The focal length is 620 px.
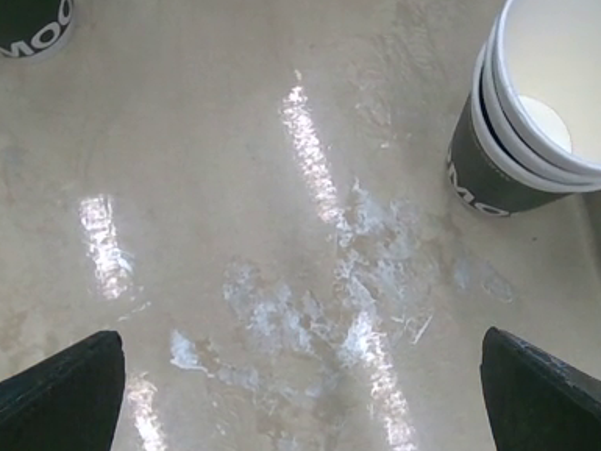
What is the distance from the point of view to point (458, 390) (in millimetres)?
349

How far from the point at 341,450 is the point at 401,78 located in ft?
0.753

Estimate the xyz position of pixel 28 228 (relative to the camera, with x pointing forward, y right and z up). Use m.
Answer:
(0.373, -0.164, -0.002)

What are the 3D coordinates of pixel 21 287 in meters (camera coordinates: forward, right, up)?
(0.365, -0.167, -0.037)

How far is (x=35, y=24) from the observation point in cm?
36.2

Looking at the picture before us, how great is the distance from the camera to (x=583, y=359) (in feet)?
1.155

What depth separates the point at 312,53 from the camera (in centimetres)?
39.7

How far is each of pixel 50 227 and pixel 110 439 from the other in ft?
0.865

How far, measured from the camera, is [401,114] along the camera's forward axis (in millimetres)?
387

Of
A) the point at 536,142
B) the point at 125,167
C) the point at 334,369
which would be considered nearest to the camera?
the point at 536,142

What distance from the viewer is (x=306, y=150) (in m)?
0.383

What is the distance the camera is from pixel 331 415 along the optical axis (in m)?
0.346

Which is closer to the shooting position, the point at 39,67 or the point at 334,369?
the point at 334,369

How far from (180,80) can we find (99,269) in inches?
5.04

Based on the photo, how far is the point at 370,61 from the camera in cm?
39.6

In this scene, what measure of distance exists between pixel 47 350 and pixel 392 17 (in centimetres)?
29.6

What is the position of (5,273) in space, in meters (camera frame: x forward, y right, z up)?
(0.367, -0.177, -0.029)

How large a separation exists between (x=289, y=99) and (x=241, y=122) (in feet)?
0.110

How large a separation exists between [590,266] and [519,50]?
0.481ft

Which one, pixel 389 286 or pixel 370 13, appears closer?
pixel 389 286

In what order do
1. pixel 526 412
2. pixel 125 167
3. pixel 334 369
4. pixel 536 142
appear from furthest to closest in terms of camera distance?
pixel 125 167 > pixel 334 369 > pixel 536 142 > pixel 526 412

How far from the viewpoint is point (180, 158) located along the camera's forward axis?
1.254 feet

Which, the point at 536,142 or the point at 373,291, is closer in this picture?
the point at 536,142
